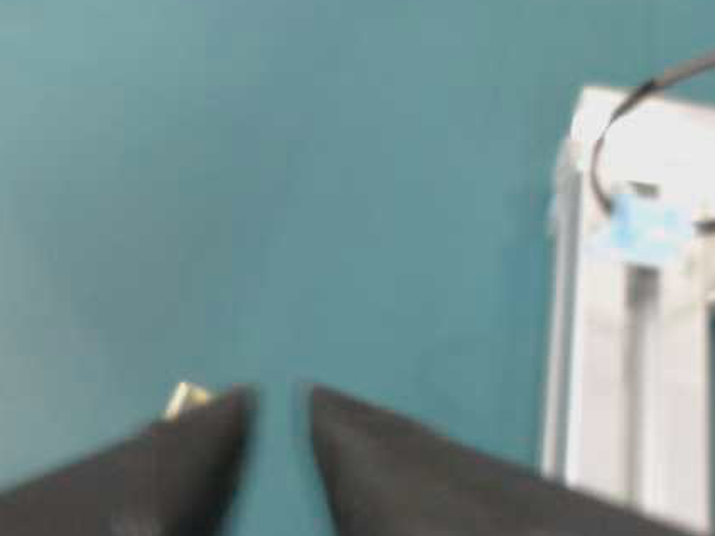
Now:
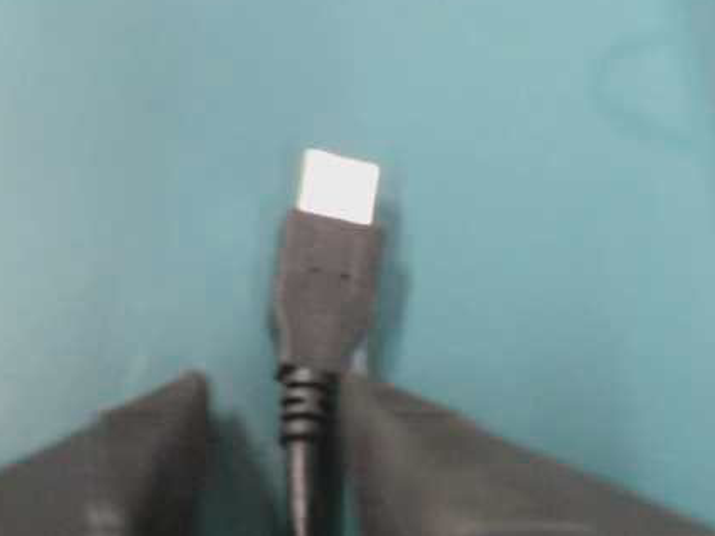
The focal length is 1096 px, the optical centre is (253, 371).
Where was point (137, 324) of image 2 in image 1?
out of view
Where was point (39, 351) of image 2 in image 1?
out of view
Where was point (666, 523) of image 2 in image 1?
on the gripper
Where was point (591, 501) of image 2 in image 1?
on the gripper
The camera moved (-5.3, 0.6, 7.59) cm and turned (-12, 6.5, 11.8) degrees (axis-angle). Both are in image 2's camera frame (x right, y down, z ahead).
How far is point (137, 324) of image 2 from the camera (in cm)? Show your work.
In image 1: out of view, so can't triangulate
Depth by eye ~ 16.4 cm
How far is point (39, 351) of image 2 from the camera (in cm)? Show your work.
In image 1: out of view, so can't triangulate
Depth by eye ~ 16.2 cm
